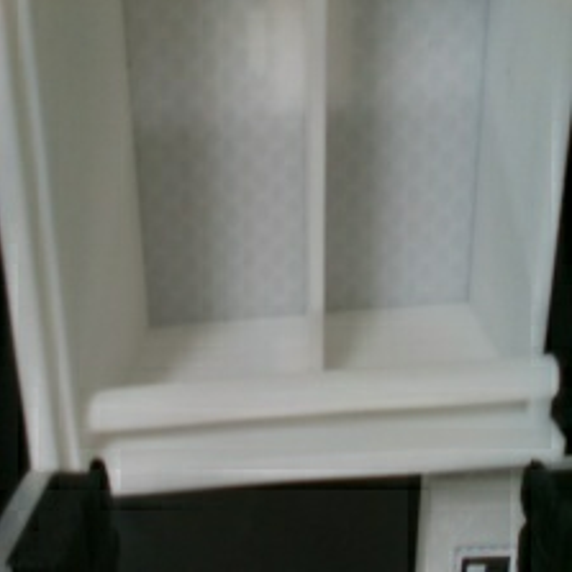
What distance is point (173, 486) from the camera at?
The depth of point (173, 486) is 107 mm.
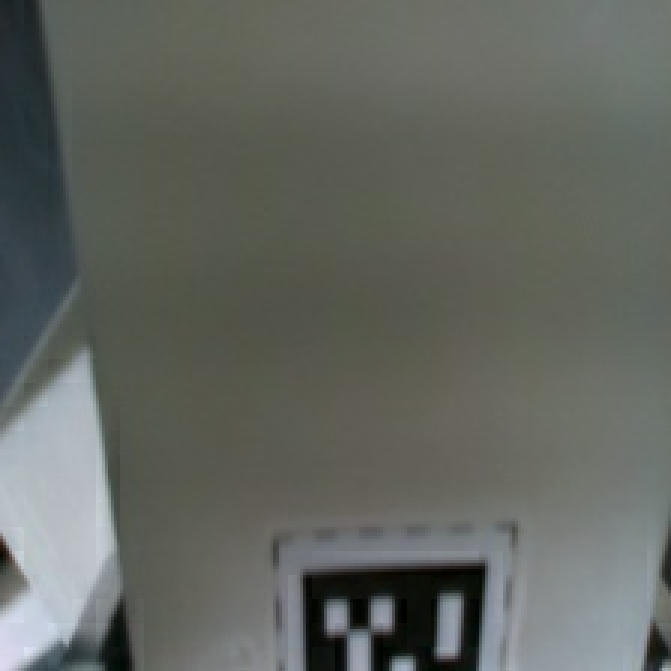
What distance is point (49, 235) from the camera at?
The depth of point (49, 235) is 218 mm.
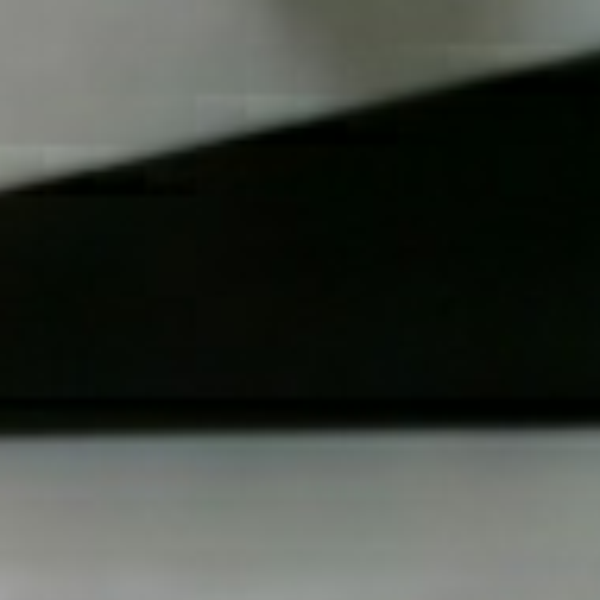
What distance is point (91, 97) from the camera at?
The depth of point (91, 97) is 66 mm.
